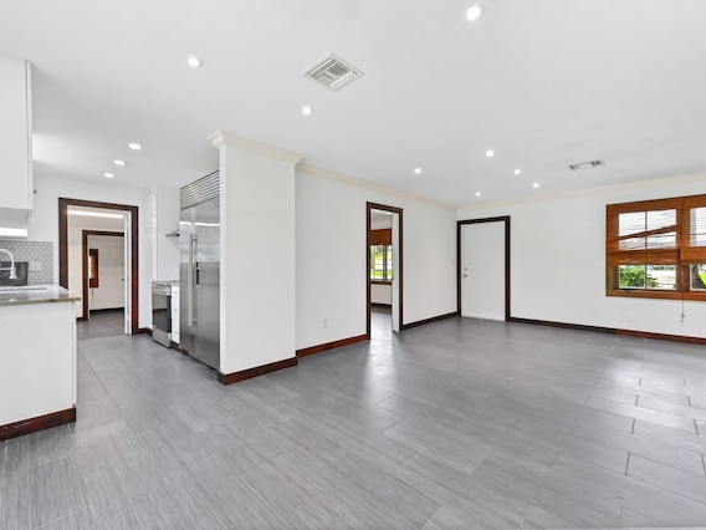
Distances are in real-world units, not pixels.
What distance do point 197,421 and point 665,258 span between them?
708 centimetres

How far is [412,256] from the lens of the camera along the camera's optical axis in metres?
6.34

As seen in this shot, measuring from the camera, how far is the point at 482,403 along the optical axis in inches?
117

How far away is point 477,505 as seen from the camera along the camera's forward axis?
5.64ft

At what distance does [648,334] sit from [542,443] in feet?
15.8

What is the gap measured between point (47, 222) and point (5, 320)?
3351 millimetres

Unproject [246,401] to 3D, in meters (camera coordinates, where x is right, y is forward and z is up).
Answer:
(-0.99, 2.91, -1.26)

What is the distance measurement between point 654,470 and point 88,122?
510 centimetres

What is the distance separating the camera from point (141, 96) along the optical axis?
8.13 feet

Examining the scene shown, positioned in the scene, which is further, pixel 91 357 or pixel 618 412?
pixel 91 357

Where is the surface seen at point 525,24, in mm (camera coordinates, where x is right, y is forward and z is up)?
(973, 1882, 1371)

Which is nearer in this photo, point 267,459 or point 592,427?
point 267,459

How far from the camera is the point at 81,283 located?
726 cm

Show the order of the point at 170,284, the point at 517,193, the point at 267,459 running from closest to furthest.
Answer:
the point at 267,459
the point at 170,284
the point at 517,193

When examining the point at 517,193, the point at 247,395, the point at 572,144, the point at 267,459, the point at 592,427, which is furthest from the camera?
the point at 517,193

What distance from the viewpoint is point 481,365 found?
4.07 metres

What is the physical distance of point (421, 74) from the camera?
233 centimetres

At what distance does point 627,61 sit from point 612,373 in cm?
320

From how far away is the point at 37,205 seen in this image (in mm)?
4445

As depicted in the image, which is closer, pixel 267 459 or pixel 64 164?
pixel 267 459

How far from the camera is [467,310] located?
7591 mm

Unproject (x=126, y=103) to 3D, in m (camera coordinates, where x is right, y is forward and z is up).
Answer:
(-1.91, 2.58, 1.35)

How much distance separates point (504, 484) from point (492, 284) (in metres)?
5.85
